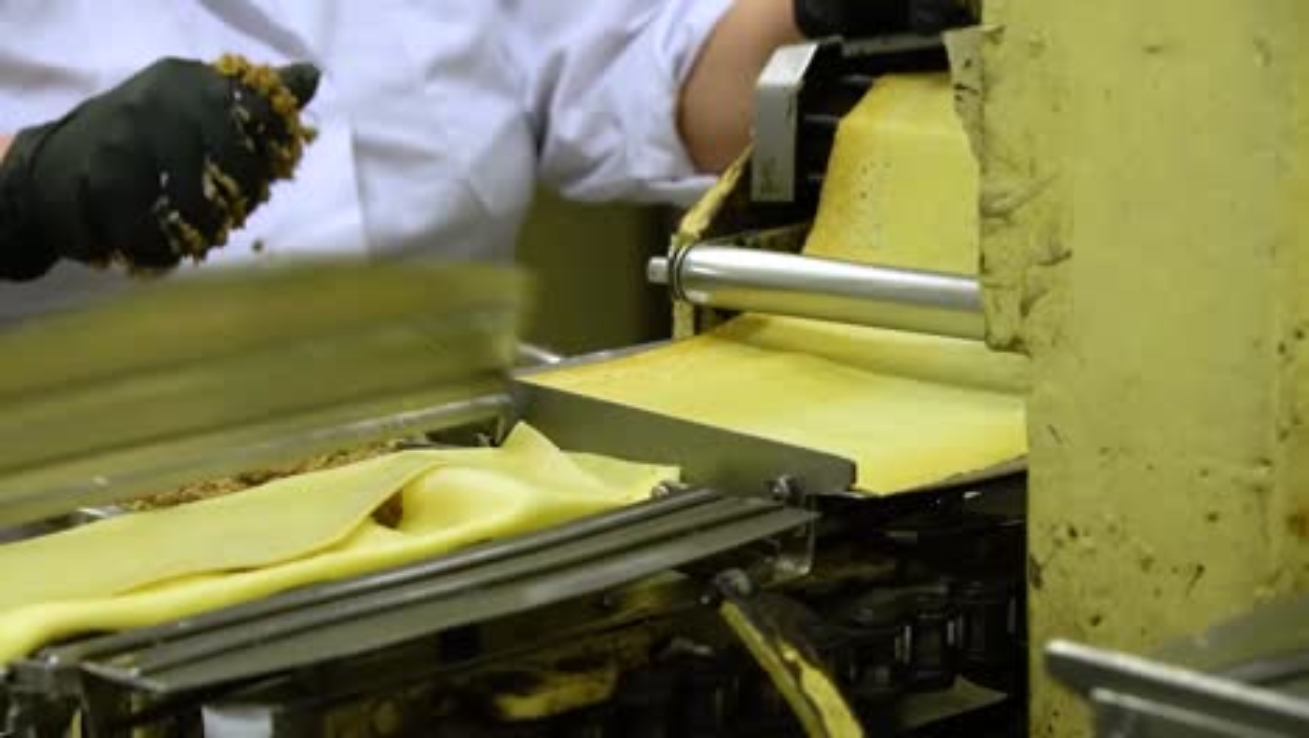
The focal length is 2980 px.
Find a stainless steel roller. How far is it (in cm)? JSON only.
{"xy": [820, 289], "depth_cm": 178.0}
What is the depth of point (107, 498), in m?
1.590
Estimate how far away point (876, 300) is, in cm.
175.3
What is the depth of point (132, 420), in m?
1.590
